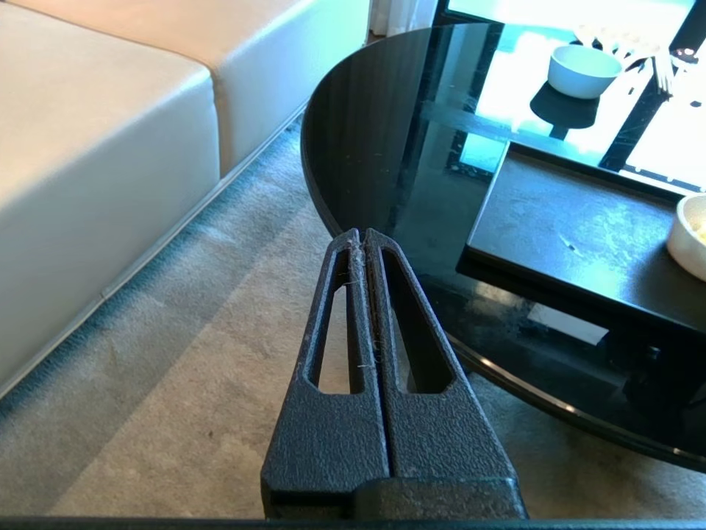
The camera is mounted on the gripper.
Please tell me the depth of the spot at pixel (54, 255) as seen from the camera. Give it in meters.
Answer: 0.682 meters
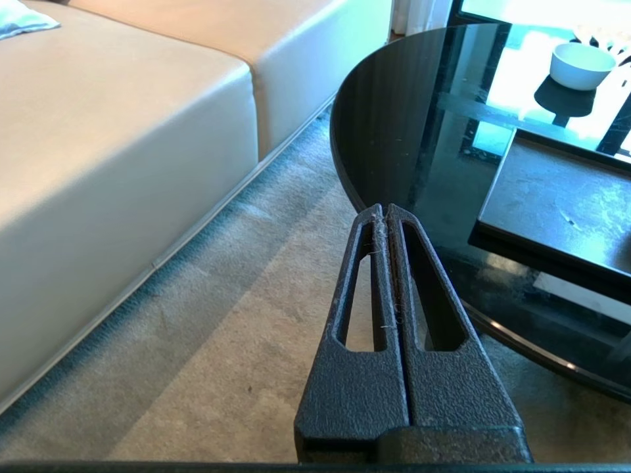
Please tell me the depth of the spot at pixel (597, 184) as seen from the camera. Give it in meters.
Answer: 0.587 meters
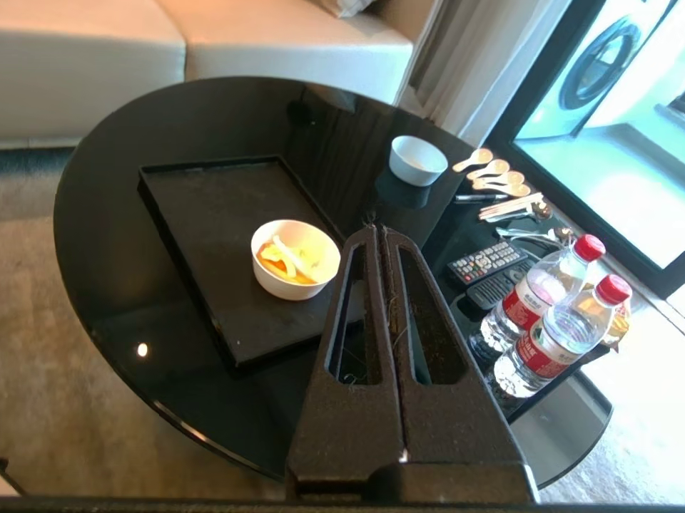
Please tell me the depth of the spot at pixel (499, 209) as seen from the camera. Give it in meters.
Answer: 0.960 meters
